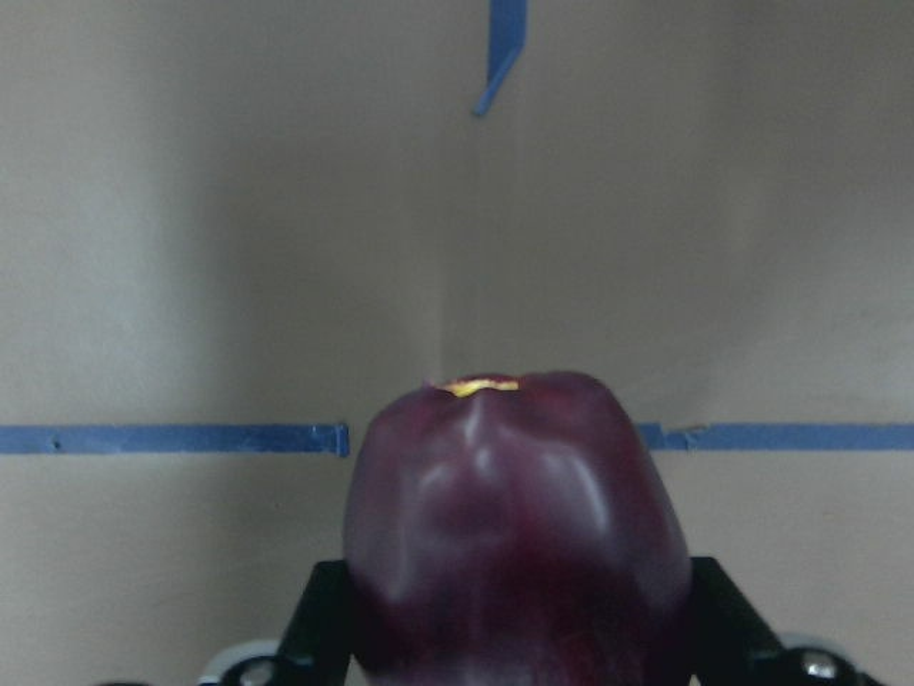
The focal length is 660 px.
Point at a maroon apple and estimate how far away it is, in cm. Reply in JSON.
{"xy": [516, 546], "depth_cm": 12.9}
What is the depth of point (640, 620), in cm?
13.1
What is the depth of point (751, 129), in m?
0.185
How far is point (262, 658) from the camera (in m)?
0.111
